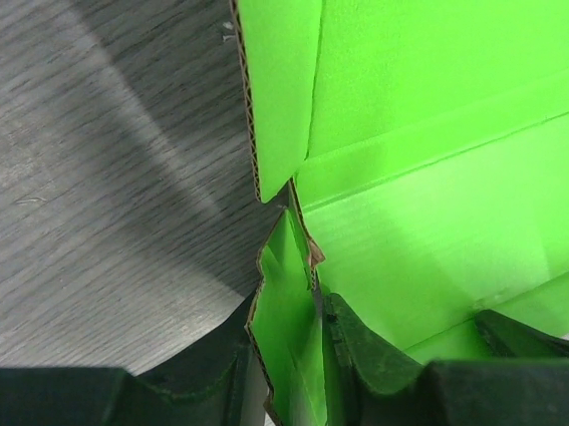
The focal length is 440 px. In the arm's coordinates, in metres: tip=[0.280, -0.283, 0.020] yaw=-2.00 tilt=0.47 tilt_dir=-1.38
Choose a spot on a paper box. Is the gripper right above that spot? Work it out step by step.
Paper box: at (489, 135)
Spot straight below the gripper: (291, 290)
Offset right in the picture ≈ 0.068 m
Offset up in the picture ≈ 0.049 m
Picture right, in the arm's axes = (cos(yaw), sin(yaw)) = (cos(-2.00), sin(-2.00)) = (-0.416, -0.909)
Picture up, in the arm's axes = (-sin(yaw), cos(yaw)) = (0.909, -0.416)
Move = offset right × picture right + offset up × picture up = 0.068 × (-0.416, -0.909) + 0.049 × (0.909, -0.416) = (0.016, -0.082) m
New position = tip + move = (0.280, -0.283) + (0.016, -0.082) = (0.296, -0.365) m
Distance to move = √(0.016² + (-0.082)²) = 0.084 m
Lined up (within 0.02 m)? 0.084 ≥ 0.02, so no
